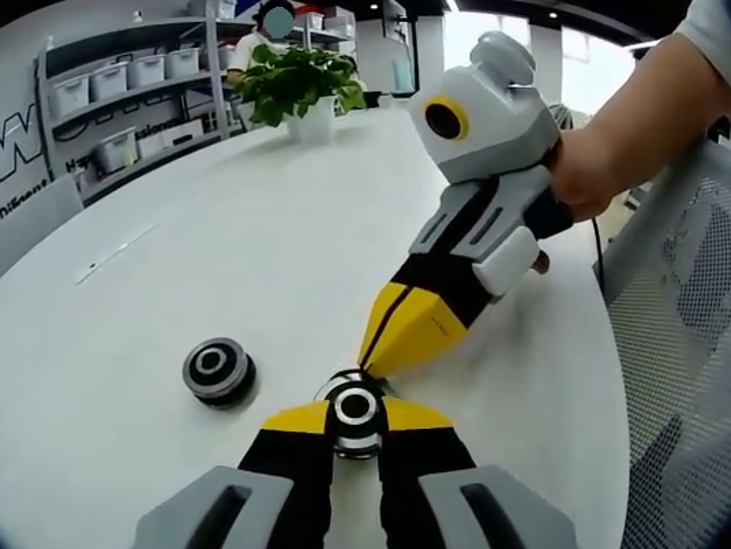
Measure how much further back the point at (493, 309) is relative to the point at (360, 469).
=> about 0.080 metres
In terms of distance from the camera, does the point at (325, 411) exceed the point at (242, 327)?
=> nope
Work out how far the point at (214, 195) is from the camera's viewpoint.
=> about 0.429 metres
distance from camera to the point at (252, 299)?
=> about 0.216 metres
Give me the range from the camera to the point at (261, 99).
=> about 0.626 metres
